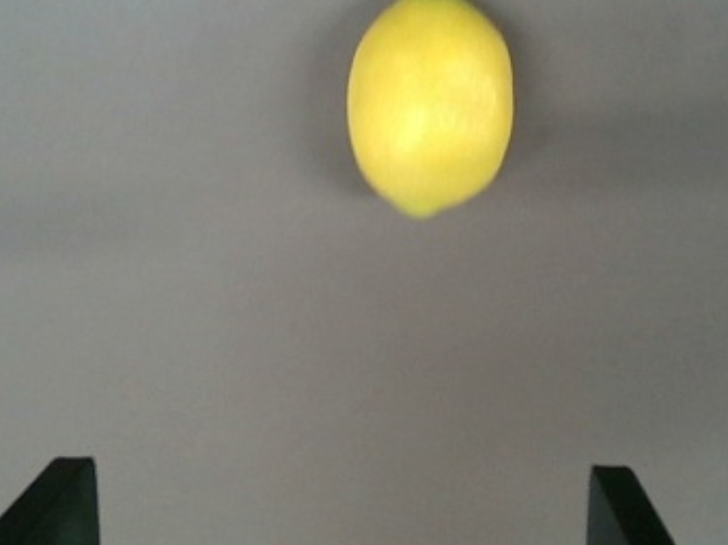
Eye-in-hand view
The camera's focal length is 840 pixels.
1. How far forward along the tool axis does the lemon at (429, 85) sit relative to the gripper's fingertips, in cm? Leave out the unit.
15
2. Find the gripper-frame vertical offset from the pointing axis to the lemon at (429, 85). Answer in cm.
up 9
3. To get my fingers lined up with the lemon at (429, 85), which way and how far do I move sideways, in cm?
right 2
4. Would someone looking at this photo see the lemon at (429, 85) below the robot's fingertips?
no
